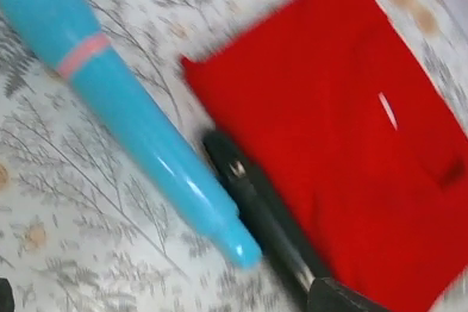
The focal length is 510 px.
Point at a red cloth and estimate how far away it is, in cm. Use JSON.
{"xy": [384, 185], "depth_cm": 38.6}
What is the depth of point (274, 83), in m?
0.362
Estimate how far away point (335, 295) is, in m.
0.128
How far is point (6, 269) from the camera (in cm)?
29.7
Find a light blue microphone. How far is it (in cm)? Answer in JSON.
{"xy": [43, 5], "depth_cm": 28.7}
